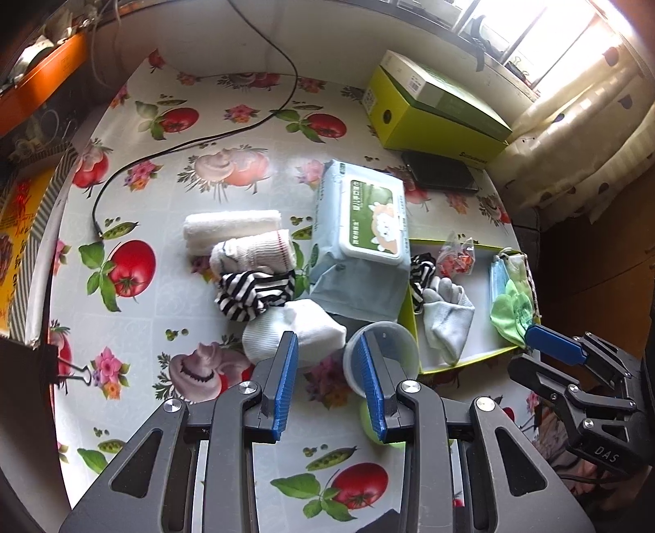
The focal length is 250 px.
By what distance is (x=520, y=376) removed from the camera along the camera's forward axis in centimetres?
11.4

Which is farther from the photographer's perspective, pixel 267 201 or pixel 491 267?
pixel 491 267

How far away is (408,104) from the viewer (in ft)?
0.962

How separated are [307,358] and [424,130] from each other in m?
0.379

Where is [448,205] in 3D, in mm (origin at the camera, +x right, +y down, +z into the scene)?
(205, -117, 375)

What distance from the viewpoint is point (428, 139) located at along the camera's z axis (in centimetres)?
36.3

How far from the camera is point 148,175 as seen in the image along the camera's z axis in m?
0.258

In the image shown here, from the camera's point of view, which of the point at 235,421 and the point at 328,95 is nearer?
the point at 235,421

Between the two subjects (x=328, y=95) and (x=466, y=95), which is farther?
(x=328, y=95)

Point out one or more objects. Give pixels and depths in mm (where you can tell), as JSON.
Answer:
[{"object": "clear plastic lid", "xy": [403, 348]}, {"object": "table", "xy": [246, 119], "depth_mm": 330}, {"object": "striped sock", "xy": [254, 293], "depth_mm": 203}, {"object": "wet-wipe pack", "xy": [360, 242], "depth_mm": 223}]

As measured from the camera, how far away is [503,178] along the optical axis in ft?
1.458

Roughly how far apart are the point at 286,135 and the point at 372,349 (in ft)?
1.130

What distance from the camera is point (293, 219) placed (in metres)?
0.289

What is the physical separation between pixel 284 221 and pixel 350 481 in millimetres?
308

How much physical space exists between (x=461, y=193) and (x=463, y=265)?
192 mm

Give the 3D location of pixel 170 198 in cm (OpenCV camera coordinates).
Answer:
(-19.1, -9.4, 25.8)

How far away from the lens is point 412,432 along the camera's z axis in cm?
6.4

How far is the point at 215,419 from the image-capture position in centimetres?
6.3
